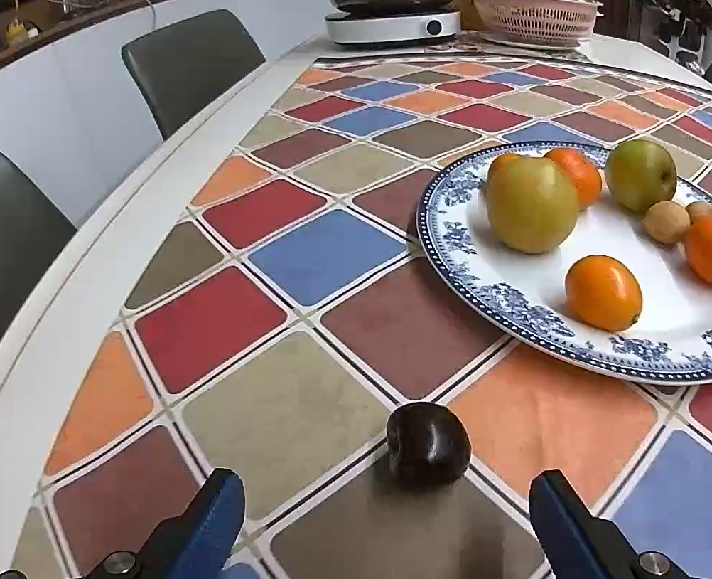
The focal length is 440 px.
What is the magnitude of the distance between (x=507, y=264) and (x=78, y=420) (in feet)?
0.748

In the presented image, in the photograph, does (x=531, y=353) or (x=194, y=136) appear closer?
(x=531, y=353)

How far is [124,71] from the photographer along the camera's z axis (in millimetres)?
969

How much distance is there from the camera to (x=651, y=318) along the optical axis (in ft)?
0.568

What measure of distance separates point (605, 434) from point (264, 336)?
0.155m

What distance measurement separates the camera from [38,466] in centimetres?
16.1

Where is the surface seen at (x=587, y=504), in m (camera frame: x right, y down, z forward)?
(0.079, 0.071, 0.121)

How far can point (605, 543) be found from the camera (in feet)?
0.221

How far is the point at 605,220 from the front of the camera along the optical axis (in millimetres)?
234

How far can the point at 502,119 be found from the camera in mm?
373

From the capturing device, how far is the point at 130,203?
0.351 metres

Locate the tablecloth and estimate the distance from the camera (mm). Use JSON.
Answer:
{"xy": [278, 403], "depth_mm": 173}

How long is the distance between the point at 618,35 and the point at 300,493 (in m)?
2.570

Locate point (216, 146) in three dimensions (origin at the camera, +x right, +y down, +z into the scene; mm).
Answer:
(-139, -146, 408)

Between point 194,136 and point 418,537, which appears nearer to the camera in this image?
point 418,537

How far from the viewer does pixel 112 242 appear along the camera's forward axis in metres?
0.304

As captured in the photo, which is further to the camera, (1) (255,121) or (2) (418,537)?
(1) (255,121)

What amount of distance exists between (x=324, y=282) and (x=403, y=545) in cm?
13.7
